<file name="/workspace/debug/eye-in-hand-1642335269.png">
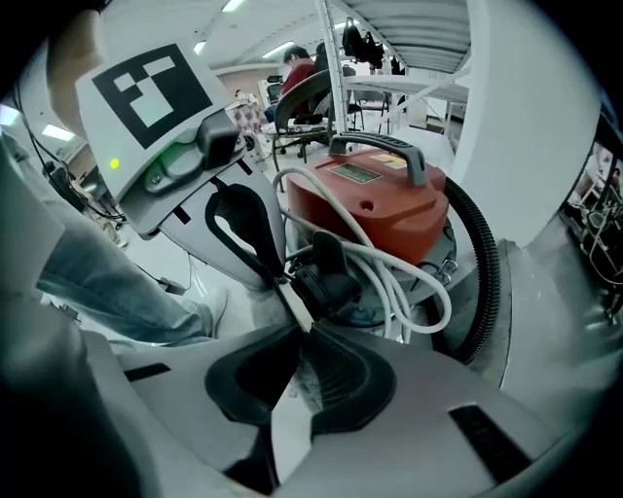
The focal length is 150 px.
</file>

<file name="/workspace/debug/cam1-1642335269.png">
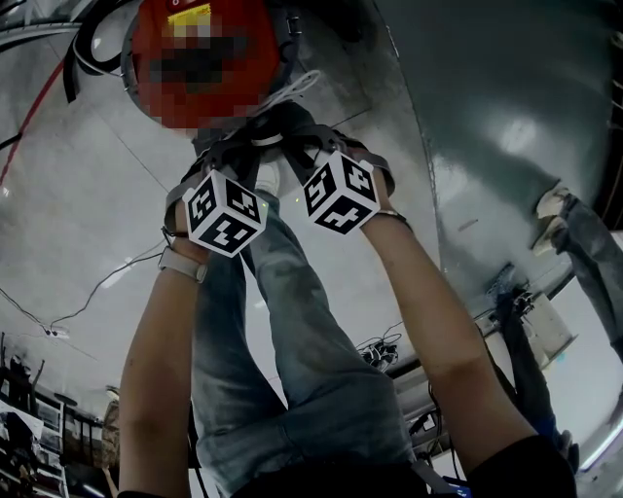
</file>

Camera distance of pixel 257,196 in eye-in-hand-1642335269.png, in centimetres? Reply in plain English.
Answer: The camera sees pixel 257,196 in eye-in-hand-1642335269.png at a depth of 12.5 centimeters.
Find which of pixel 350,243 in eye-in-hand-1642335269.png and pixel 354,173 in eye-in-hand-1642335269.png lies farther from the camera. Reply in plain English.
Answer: Of pixel 350,243 in eye-in-hand-1642335269.png and pixel 354,173 in eye-in-hand-1642335269.png, the one sitting further away is pixel 354,173 in eye-in-hand-1642335269.png.
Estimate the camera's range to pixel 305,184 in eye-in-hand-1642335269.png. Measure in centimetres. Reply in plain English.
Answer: The camera depth at pixel 305,184 in eye-in-hand-1642335269.png is 15.2 centimeters.
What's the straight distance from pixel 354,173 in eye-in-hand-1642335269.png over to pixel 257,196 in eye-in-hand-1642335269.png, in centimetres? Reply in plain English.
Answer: Pixel 257,196 in eye-in-hand-1642335269.png lies at a distance from pixel 354,173 in eye-in-hand-1642335269.png of about 12.1 centimeters.
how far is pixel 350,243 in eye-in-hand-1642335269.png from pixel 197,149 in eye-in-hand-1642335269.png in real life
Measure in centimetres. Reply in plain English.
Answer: A string stretched from pixel 197,149 in eye-in-hand-1642335269.png to pixel 350,243 in eye-in-hand-1642335269.png would measure 14.1 centimeters.
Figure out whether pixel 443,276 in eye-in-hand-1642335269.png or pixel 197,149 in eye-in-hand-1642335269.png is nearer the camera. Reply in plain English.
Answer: When pixel 197,149 in eye-in-hand-1642335269.png and pixel 443,276 in eye-in-hand-1642335269.png are compared by distance to the camera, the closer is pixel 197,149 in eye-in-hand-1642335269.png.
